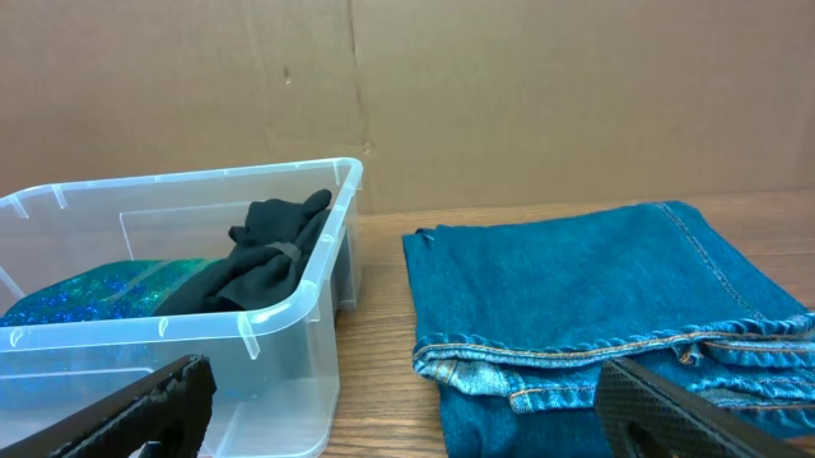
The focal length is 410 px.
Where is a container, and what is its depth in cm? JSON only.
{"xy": [78, 227], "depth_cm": 48.1}
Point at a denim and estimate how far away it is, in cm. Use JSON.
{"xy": [550, 297], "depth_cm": 33.6}
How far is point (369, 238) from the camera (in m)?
0.580
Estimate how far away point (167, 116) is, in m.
0.612
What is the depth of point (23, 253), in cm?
44.1
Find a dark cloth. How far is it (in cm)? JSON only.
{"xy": [250, 280], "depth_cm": 30.8}
